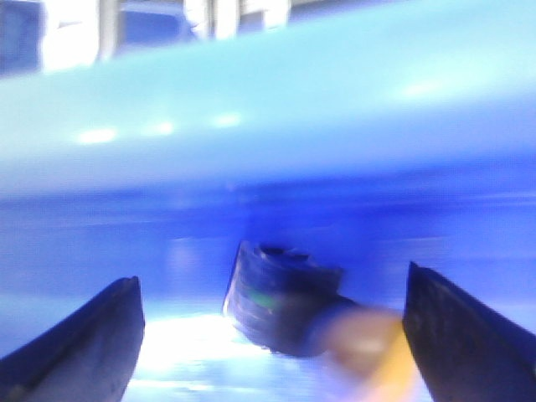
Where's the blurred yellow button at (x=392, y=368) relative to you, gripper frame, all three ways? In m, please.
0.043 right, then 0.043 down, then 0.021 forward

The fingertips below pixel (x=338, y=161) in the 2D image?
yes

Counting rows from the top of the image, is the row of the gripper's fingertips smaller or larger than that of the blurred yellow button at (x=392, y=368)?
smaller

